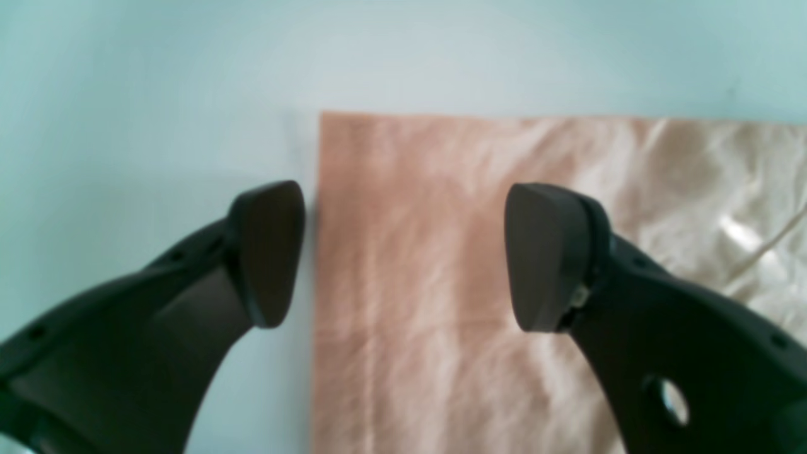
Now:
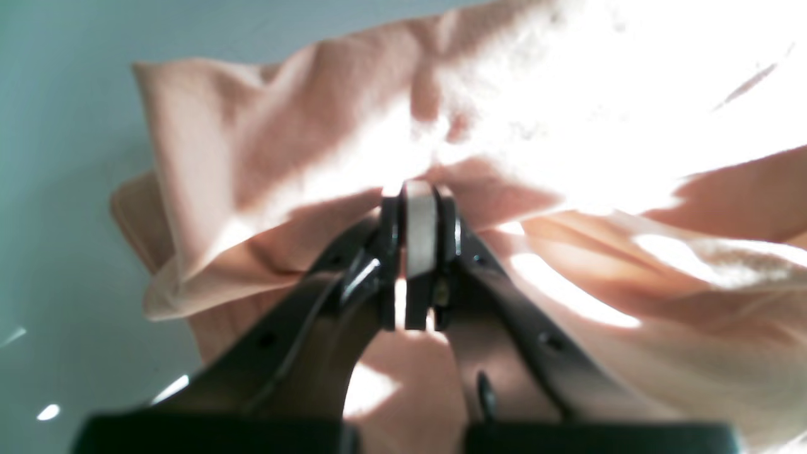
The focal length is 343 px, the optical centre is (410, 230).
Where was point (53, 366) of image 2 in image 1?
out of view
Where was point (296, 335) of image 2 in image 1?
on the gripper
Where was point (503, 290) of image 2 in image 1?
moved
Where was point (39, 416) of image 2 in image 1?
out of view
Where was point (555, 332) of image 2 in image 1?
on the gripper
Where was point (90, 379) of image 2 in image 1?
out of view
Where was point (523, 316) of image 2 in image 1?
on the gripper
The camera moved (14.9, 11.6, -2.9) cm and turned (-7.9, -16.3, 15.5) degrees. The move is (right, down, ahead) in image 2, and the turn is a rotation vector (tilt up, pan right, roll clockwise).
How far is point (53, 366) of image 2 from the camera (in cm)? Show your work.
In image 1: out of view, so can't triangulate
Estimated depth ≈ 16.6 cm
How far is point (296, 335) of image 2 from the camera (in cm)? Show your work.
In image 1: it moves with the camera, so can't triangulate
Estimated depth ≈ 6.3 cm
